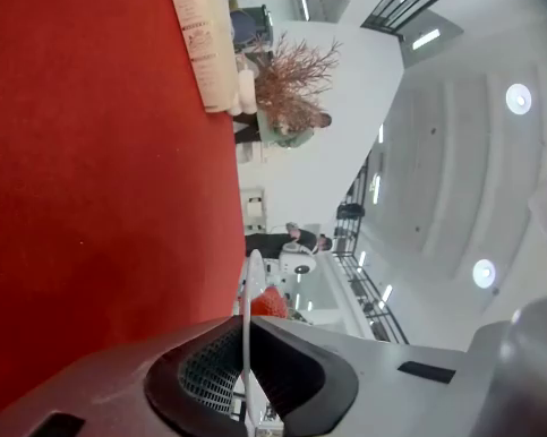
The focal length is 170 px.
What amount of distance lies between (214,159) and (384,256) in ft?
24.10

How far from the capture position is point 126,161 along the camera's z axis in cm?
8.7

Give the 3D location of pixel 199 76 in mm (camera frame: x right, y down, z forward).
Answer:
(-93, -202, 190)

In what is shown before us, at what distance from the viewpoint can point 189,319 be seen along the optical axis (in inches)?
6.38

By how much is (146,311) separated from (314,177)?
3299mm

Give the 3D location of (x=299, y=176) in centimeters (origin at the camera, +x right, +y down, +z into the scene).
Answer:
(48.0, -77.0, 313.9)

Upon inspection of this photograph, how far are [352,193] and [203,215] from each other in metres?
5.54

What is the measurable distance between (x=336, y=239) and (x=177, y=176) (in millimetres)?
6065

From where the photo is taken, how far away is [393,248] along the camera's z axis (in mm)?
5692

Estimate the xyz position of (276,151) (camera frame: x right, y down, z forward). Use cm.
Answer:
(7.9, -116.9, 293.4)

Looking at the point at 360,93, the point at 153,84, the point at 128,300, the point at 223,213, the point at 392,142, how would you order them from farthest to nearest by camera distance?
the point at 392,142 > the point at 360,93 > the point at 223,213 > the point at 153,84 > the point at 128,300

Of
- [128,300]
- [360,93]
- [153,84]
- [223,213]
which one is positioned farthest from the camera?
[360,93]

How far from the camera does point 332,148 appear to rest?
9.838 ft

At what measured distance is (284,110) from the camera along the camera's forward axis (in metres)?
0.38

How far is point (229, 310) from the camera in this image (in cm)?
35.2

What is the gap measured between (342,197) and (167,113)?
11.712 feet

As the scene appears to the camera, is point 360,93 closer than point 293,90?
No

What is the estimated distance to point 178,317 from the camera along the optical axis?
0.14m

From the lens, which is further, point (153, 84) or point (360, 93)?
point (360, 93)

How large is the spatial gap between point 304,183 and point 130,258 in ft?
10.68

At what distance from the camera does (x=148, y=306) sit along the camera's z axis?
0.10 m

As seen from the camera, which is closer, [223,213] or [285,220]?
[223,213]

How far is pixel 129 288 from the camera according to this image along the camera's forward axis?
0.08 meters
